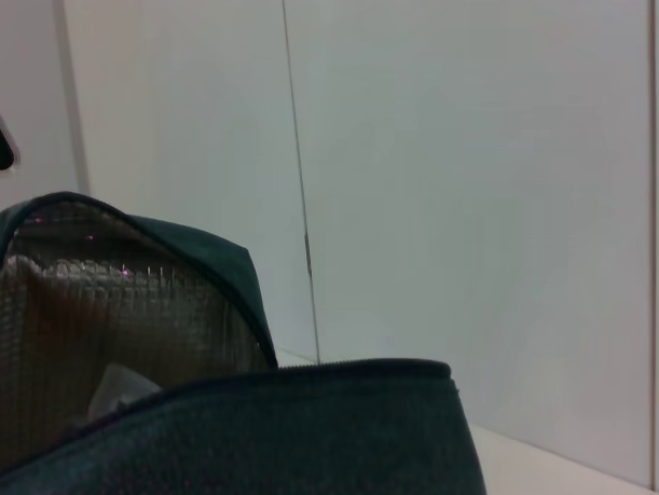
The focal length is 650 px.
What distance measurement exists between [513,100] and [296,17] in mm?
266

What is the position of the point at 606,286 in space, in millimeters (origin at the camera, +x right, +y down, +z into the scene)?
(178, 25, 422)

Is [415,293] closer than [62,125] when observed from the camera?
Yes

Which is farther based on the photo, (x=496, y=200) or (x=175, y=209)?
(x=175, y=209)

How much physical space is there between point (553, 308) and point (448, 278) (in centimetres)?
9.6

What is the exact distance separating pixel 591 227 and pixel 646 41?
0.115m

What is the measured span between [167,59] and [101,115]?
12.04 inches

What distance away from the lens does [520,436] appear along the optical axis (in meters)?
0.504

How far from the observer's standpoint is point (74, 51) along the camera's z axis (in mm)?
1177

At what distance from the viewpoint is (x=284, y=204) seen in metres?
0.702

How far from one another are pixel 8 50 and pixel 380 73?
0.989 m

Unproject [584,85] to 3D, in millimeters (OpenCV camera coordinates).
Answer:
(158, -101, 410)

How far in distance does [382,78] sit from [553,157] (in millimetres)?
174

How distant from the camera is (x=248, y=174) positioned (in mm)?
750

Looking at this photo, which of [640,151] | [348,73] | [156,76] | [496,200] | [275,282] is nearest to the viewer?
[640,151]

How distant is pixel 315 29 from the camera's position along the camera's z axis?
1.992ft

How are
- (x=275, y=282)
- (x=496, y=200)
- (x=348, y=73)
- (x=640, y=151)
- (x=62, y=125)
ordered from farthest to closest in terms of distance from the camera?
(x=62, y=125) → (x=275, y=282) → (x=348, y=73) → (x=496, y=200) → (x=640, y=151)

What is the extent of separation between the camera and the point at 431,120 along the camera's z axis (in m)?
0.512

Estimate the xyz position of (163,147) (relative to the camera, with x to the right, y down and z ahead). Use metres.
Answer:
(-0.235, -0.142, 0.932)

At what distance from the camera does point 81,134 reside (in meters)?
1.231

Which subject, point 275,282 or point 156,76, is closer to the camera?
point 275,282

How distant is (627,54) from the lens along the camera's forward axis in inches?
15.21

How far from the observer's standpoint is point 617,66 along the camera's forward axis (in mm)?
392
